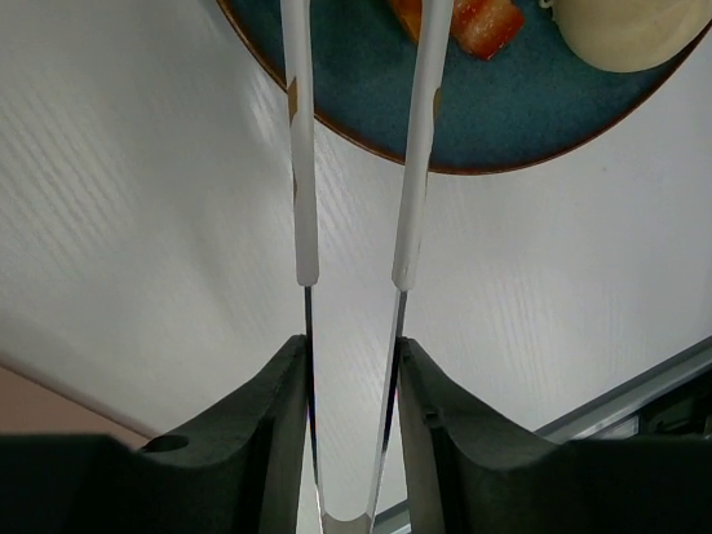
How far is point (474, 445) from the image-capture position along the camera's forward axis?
0.071 meters

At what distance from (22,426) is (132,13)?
0.147 m

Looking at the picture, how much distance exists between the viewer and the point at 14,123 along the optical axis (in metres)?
0.163

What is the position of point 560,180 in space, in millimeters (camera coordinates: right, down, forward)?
(99, -42, 245)

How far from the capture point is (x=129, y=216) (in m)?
0.188

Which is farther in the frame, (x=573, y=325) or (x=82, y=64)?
(x=573, y=325)

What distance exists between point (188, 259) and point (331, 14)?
10.5cm

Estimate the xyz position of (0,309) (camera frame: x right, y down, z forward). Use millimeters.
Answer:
(-133, 16, 188)

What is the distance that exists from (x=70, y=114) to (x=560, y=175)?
0.208 metres

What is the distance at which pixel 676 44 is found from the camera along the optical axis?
175mm

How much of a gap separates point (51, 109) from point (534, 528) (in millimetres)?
184

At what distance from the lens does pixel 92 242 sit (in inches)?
7.39

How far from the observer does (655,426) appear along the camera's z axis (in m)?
0.367

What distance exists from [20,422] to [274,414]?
0.471ft

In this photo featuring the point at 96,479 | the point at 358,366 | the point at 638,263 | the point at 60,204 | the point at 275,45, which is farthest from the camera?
the point at 638,263

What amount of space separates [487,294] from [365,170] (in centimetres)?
10.1

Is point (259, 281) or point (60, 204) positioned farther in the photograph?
point (259, 281)

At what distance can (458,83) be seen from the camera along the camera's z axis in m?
0.188

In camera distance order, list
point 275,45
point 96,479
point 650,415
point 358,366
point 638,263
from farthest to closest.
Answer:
1. point 650,415
2. point 638,263
3. point 358,366
4. point 275,45
5. point 96,479

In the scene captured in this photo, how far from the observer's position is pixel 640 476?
0.103 ft

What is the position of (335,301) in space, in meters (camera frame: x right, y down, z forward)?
(-0.010, 0.016, 0.235)

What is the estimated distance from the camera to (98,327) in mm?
203

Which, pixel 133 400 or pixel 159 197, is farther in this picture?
pixel 133 400
